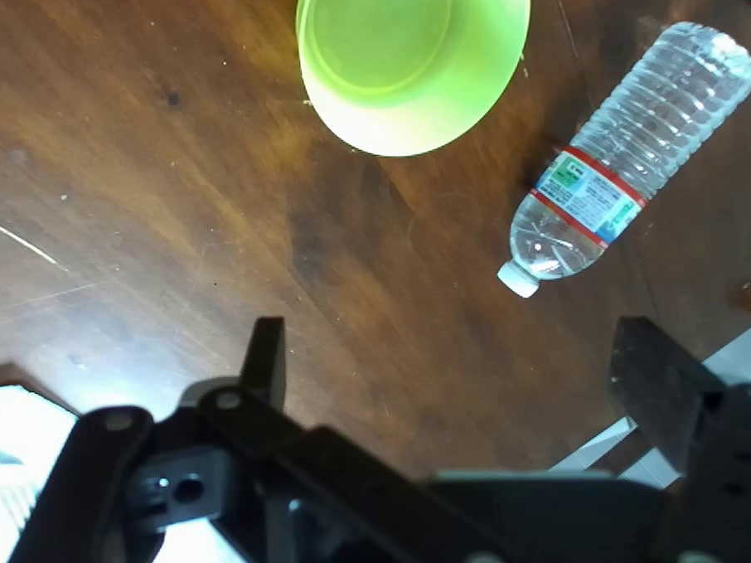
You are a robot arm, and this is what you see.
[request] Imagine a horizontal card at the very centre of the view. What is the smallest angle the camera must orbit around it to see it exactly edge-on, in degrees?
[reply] 47°
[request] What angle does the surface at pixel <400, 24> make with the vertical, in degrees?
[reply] 87°
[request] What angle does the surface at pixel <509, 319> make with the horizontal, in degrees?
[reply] 0°
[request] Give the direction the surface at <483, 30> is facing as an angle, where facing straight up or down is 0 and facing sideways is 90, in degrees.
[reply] 74°
